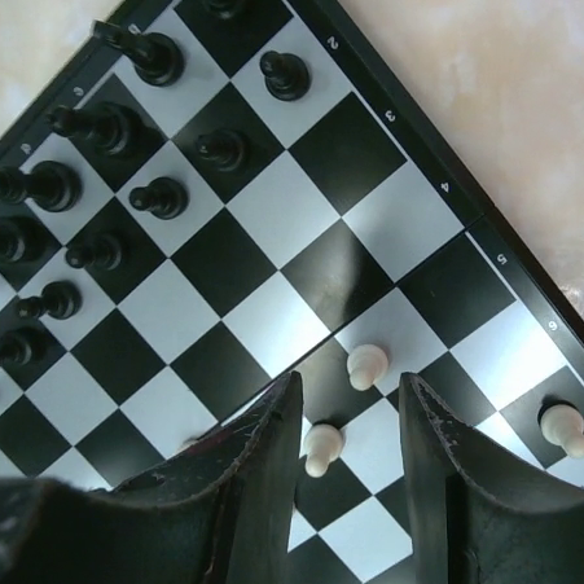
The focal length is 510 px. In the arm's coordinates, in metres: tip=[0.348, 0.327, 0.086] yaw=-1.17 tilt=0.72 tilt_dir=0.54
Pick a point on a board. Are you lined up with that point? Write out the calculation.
Board: pixel (354, 233)
Where the gripper would land if lowered straight down: (366, 350)
Offset right in the image ≈ -0.005 m
Offset up in the image ≈ 0.042 m
Image right, in the arm's axes = (cos(yaw), sin(yaw)) = (cos(-1.17), sin(-1.17)) = (0.390, -0.921)
Image up, in the arm's axes = (-sin(yaw), cos(yaw)) = (0.921, 0.390)
Move = offset right · image right + offset up · image up = -0.005 · (0.390, -0.921) + 0.042 · (0.921, 0.390) = (0.037, 0.021) m
New position = tip + move = (0.348, 0.327) + (0.037, 0.021) = (0.385, 0.348) m
Distance to move = √(0.037² + 0.021²) = 0.043 m
Lined up (within 0.02 m)? 0.043 ≥ 0.02, so no
